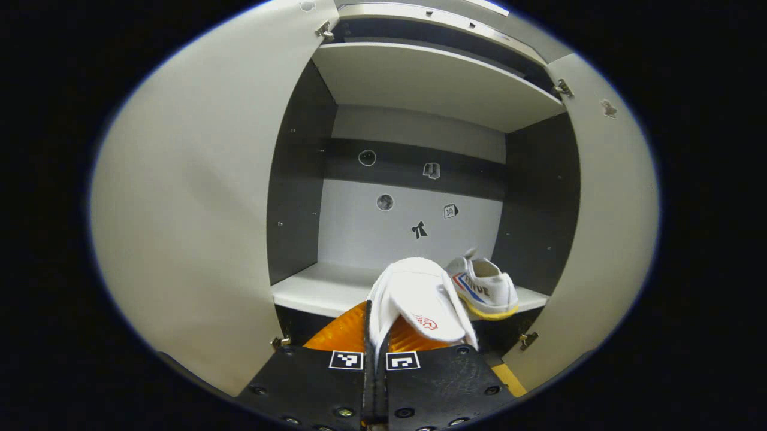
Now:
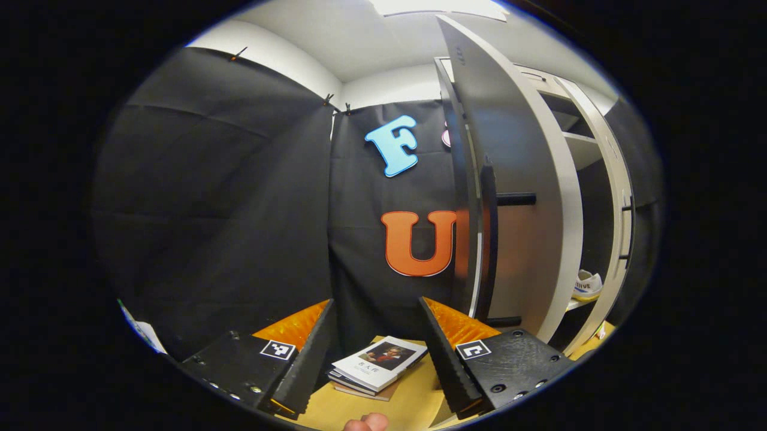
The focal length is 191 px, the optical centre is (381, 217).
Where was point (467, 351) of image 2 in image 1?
on the gripper
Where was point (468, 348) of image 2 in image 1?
on the gripper
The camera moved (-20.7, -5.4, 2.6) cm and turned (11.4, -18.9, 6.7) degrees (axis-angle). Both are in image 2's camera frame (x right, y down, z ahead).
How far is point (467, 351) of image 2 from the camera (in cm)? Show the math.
Same point in image 1: it moves with the camera, so can't triangulate
Depth by eye ~ 6.2 cm
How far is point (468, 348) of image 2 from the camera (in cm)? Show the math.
Same point in image 1: it moves with the camera, so can't triangulate
Depth by eye ~ 6.5 cm
